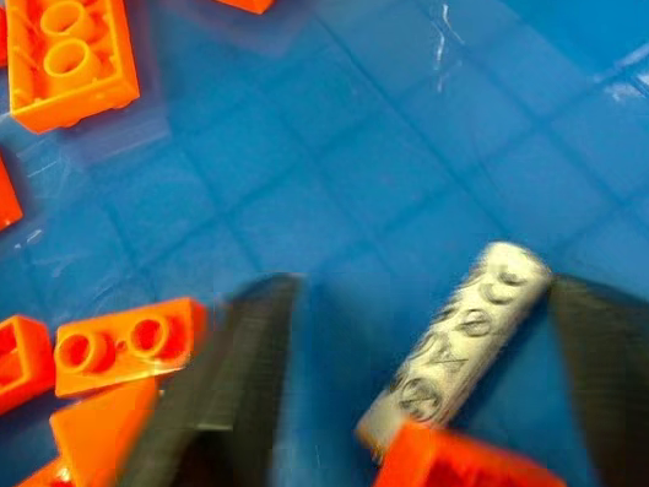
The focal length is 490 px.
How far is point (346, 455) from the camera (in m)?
0.100
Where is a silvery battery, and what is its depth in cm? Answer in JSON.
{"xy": [507, 280], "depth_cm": 9.6}
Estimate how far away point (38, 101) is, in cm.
13.2
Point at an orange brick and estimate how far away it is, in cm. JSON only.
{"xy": [71, 68], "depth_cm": 14.0}
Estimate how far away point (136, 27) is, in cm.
15.0
